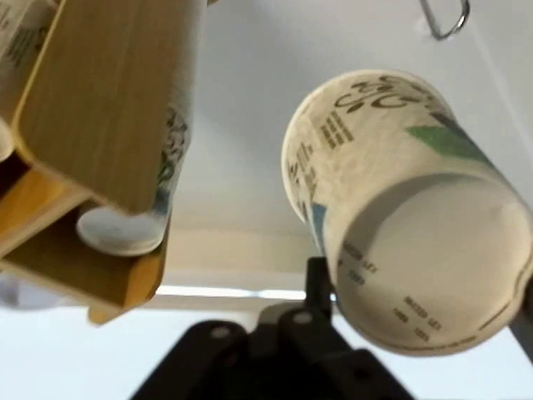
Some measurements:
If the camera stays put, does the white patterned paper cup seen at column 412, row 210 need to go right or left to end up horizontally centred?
Left
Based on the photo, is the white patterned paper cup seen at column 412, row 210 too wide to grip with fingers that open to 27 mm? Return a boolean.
True
